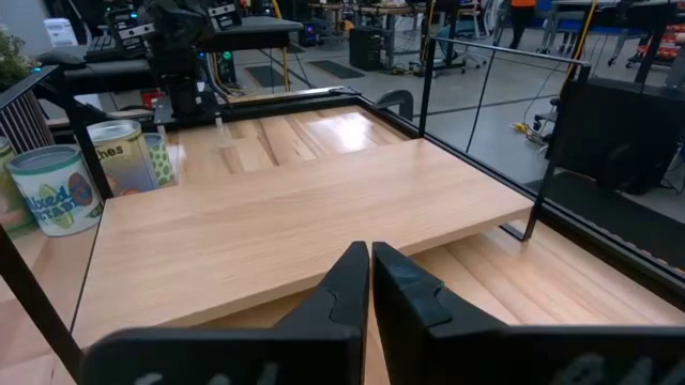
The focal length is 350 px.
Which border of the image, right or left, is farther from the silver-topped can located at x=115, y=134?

right

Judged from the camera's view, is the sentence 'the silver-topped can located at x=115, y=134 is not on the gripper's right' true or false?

true

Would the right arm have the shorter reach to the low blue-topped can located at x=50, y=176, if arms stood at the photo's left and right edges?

no

